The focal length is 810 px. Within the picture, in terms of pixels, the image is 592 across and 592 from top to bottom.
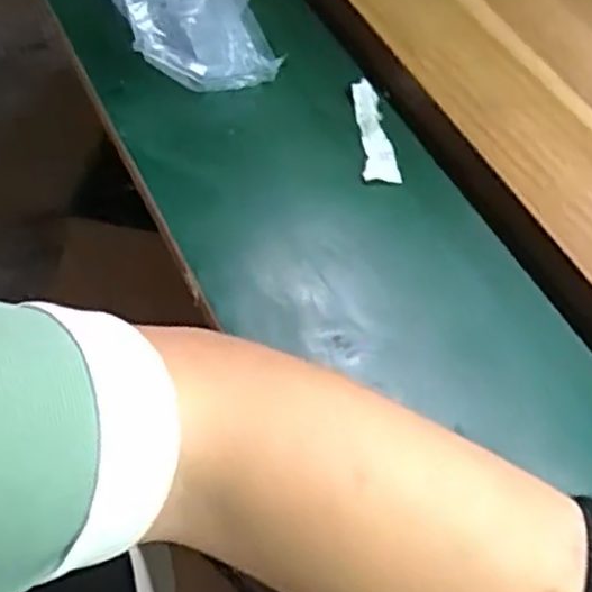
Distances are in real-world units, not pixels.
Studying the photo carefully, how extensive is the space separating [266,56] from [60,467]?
1.101ft

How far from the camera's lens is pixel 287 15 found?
21.34 inches

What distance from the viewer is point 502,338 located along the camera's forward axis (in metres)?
0.44

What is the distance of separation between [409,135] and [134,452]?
30.6cm

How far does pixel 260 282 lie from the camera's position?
17.62 inches

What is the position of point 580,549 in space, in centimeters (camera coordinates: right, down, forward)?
(8.9, 7.8, 27.0)

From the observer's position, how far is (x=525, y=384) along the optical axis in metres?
0.43

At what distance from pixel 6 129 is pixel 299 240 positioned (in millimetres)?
975

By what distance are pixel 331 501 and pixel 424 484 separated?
1.22 inches

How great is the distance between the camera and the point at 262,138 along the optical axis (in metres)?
0.50

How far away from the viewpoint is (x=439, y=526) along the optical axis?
26.2cm

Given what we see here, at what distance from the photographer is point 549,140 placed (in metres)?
0.48

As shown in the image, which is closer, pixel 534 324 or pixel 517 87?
pixel 534 324

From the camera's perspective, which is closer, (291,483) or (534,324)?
(291,483)

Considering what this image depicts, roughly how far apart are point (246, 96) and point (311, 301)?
0.16 metres

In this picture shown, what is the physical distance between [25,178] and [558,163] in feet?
3.36

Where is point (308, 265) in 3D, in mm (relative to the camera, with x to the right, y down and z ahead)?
(7, -18, 452)

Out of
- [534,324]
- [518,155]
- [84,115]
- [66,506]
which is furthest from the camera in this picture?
[84,115]

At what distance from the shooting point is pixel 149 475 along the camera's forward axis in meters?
0.26

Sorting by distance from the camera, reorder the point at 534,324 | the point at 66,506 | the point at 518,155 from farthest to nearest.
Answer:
the point at 518,155
the point at 534,324
the point at 66,506

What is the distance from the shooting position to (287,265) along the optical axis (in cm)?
45.2

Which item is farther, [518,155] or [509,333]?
[518,155]

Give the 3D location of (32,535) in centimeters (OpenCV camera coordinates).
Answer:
(-7.4, 6.6, 23.6)
